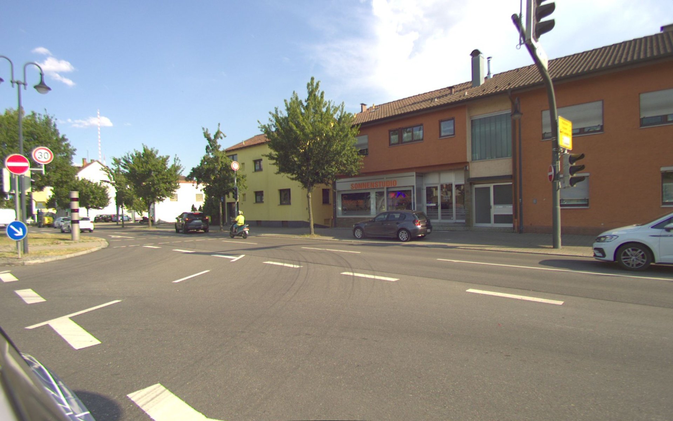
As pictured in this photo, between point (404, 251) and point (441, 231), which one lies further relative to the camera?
point (441, 231)

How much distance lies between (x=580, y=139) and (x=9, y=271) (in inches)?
845

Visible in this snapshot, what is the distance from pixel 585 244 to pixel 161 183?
34371mm

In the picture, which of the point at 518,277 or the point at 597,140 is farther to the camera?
the point at 597,140

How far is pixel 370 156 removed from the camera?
894 inches

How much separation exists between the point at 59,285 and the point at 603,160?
63.5 ft

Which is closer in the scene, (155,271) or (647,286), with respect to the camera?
(647,286)

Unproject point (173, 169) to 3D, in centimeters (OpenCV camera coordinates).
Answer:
(-1695, -418, 3760)

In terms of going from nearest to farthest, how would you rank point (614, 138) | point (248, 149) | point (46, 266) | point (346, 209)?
point (46, 266) < point (614, 138) < point (346, 209) < point (248, 149)

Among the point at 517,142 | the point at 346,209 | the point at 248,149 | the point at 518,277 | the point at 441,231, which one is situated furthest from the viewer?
the point at 248,149

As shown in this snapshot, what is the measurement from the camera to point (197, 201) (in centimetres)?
4749

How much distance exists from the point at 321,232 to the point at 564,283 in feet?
57.7

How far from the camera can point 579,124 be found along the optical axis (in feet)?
50.7

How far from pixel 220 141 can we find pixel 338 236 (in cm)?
1294

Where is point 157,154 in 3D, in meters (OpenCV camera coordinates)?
(-17.55, -5.42, 35.40)

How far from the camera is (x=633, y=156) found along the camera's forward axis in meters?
14.2

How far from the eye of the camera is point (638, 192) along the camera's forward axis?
14.2 metres

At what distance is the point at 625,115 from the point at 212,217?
3278cm

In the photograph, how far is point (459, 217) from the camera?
20279 millimetres

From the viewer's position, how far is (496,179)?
57.7 ft

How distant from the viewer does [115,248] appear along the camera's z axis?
53.2 ft

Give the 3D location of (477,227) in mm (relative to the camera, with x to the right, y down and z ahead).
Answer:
(7884, 976, 18817)

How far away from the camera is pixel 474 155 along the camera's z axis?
62.1 ft
